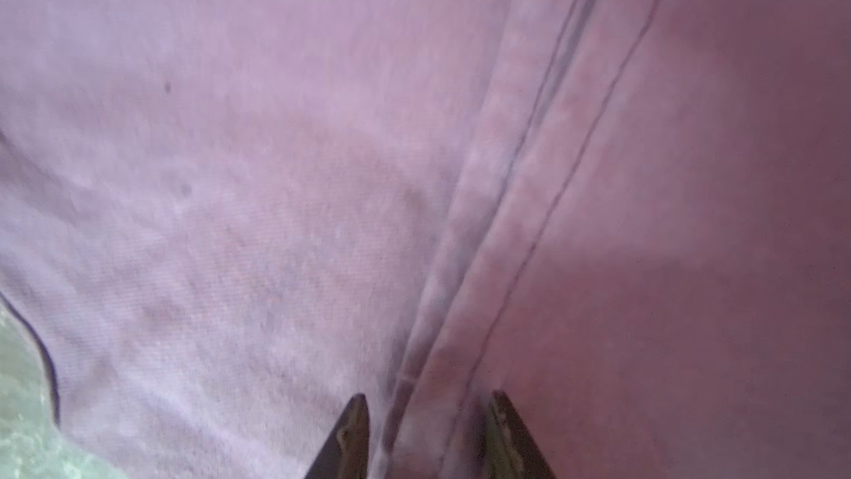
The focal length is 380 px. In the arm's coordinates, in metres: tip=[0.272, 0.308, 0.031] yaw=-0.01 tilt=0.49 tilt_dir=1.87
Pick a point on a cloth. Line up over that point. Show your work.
Cloth: pixel (415, 141)
Spot straight below the gripper: (423, 404)
Error right in the image ≈ -0.003 m
Error up in the image ≈ 0.067 m
Image right, in the arm's axes = (cos(yaw), sin(yaw)) = (cos(-0.01), sin(-0.01)) = (1.000, -0.010)
Image up, in the arm's axes = (-sin(yaw), cos(yaw)) = (0.010, 1.000)
Move = error right × image right + error up × image up = -0.003 × (1.000, -0.010) + 0.067 × (0.010, 1.000) = (-0.002, 0.067) m
New position = tip + move = (0.272, 0.308) + (-0.002, 0.067) = (0.270, 0.375) m
Distance to move = √((-0.002)² + 0.067²) = 0.067 m
Lined up before the move (within 0.02 m)? 0.067 ≥ 0.02, so no
